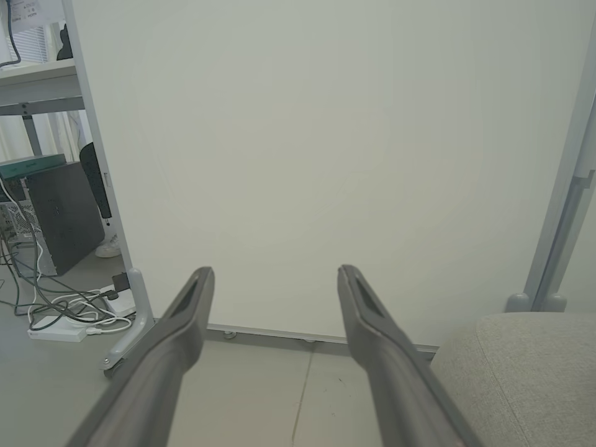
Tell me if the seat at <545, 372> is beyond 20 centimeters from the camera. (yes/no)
yes
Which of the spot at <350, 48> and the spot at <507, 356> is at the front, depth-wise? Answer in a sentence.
Pretty sure it's the spot at <507, 356>.
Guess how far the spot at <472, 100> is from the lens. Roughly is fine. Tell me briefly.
About 54 centimeters.
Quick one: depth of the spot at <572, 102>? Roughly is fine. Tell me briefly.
Roughly 53 centimeters from the viewpoint.
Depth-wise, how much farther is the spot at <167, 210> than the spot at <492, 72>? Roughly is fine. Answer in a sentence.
It's 18 centimeters farther away.
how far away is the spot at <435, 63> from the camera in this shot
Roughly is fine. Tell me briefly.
About 53 centimeters from the camera.
